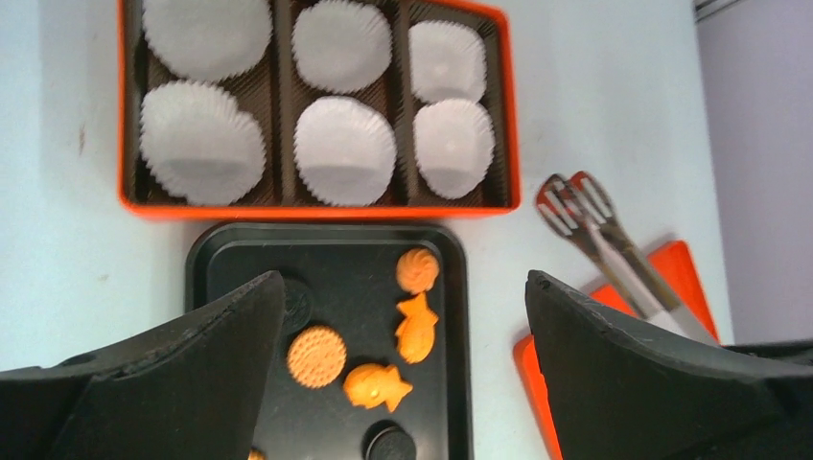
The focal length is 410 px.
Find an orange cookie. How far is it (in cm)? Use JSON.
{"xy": [317, 352], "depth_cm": 34.2}
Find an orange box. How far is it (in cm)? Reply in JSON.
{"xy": [283, 206], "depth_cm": 29.7}
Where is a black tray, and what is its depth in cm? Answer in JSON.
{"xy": [336, 258], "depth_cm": 36.6}
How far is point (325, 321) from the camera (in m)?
0.357
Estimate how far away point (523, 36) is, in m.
0.481
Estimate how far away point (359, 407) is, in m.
0.363
